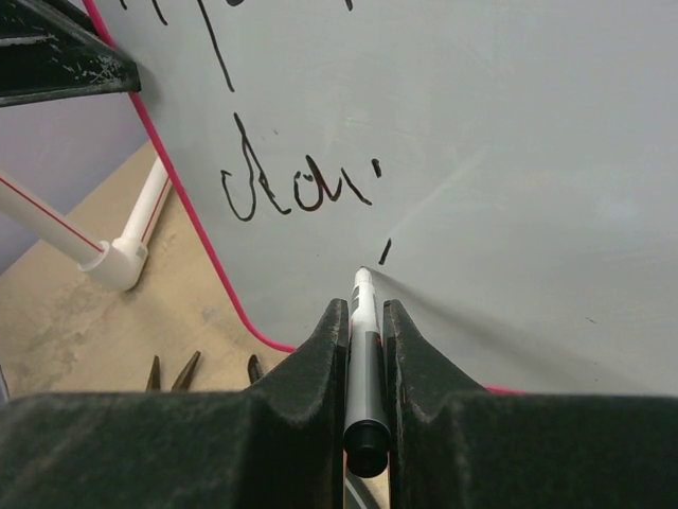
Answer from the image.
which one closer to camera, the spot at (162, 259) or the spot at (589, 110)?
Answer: the spot at (589, 110)
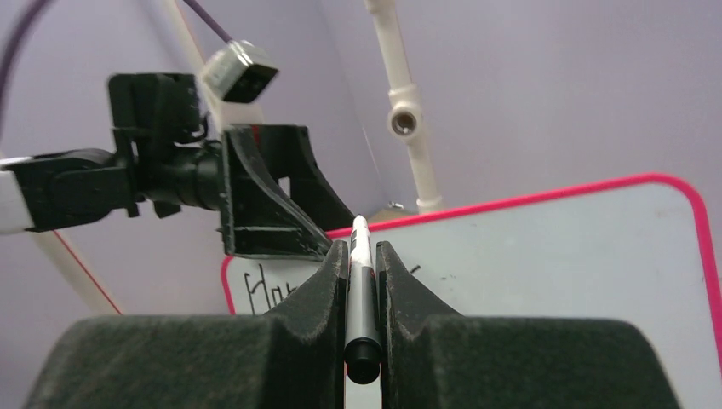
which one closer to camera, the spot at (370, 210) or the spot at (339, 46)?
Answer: the spot at (339, 46)
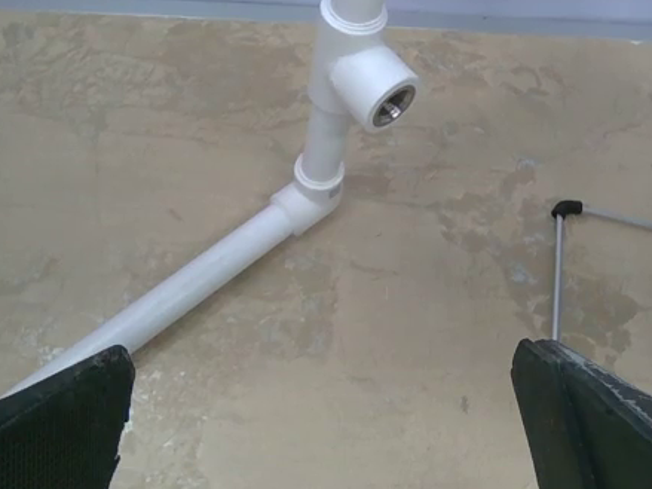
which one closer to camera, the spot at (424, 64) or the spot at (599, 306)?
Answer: the spot at (599, 306)
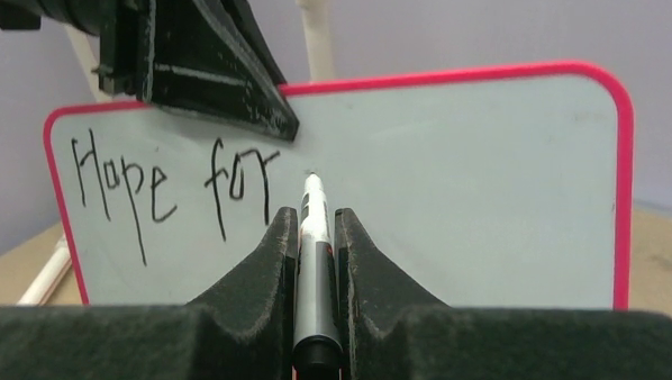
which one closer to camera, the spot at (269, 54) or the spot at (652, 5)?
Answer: the spot at (269, 54)
